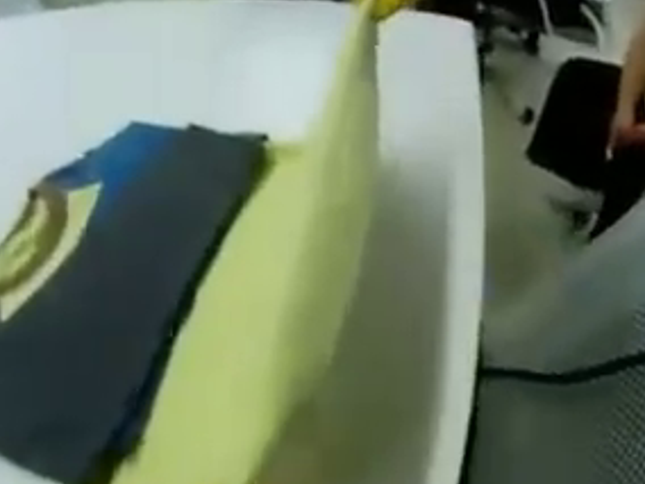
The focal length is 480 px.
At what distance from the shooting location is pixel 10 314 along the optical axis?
1.003ft

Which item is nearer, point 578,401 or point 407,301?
point 578,401

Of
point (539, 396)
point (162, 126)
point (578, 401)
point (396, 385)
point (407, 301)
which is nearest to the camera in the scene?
point (578, 401)

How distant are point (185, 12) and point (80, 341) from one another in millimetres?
561

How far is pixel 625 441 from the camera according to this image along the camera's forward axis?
0.539ft

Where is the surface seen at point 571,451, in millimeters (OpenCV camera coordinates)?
(125, 94, 194)

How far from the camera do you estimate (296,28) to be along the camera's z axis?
601mm

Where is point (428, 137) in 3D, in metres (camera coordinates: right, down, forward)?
(0.101, -0.098, 0.442)

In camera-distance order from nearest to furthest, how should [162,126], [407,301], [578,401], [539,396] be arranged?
[578,401] → [539,396] → [407,301] → [162,126]

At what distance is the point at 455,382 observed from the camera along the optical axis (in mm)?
284

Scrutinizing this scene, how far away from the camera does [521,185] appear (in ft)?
4.976

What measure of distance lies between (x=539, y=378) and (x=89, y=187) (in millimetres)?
379

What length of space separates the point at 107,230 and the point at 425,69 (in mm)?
391

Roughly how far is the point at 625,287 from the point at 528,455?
9.9 cm

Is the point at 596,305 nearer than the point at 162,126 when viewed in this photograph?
Yes

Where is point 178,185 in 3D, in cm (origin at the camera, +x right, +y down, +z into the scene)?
(-11.8, -4.9, 38.6)

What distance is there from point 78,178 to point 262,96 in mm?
205

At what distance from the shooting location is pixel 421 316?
315 mm

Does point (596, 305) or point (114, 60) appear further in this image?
point (114, 60)

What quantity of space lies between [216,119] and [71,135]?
0.160 metres

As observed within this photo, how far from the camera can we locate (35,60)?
0.598m

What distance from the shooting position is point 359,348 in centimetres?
29.8

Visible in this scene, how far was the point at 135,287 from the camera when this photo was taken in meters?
0.320
